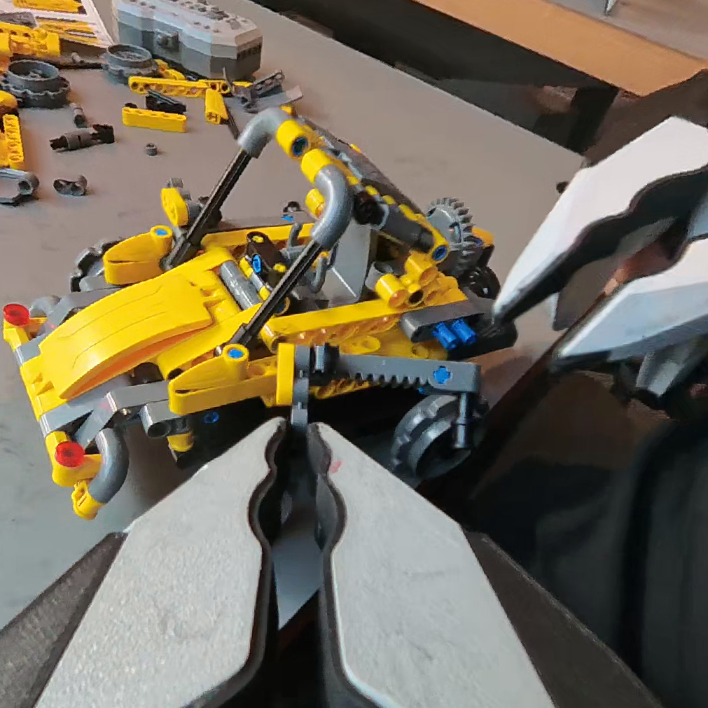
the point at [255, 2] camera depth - 0.716 metres
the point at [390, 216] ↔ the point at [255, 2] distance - 0.652 metres
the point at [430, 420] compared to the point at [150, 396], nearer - the point at [150, 396]
